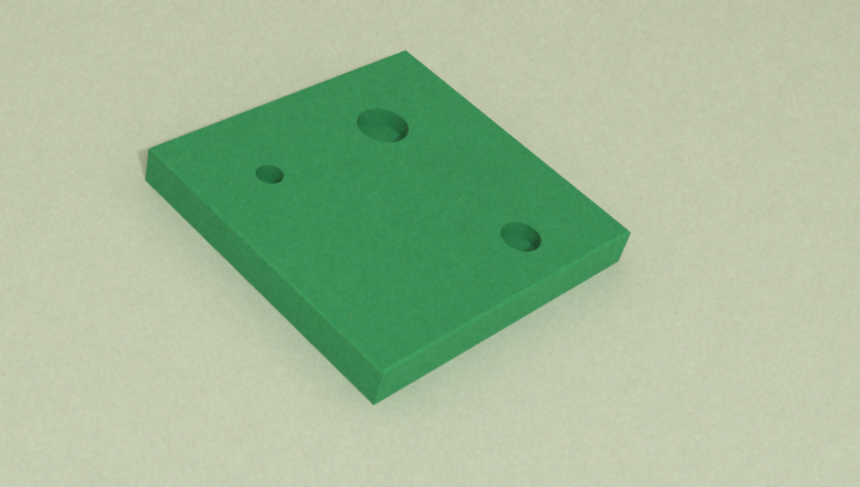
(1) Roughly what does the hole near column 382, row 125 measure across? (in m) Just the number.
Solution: 0.010
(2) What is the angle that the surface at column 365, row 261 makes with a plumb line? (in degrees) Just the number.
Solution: 90
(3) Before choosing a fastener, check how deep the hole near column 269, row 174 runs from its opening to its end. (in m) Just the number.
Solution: 0.004
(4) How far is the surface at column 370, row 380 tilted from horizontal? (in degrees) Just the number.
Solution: 90
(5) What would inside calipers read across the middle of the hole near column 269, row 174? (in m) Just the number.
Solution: 0.005
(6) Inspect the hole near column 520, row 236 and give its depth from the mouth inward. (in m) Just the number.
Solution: 0.003
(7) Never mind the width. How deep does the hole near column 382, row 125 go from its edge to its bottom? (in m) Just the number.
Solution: 0.004
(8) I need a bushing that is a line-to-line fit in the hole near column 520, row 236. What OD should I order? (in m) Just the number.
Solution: 0.008
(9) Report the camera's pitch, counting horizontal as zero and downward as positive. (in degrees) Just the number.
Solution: 42
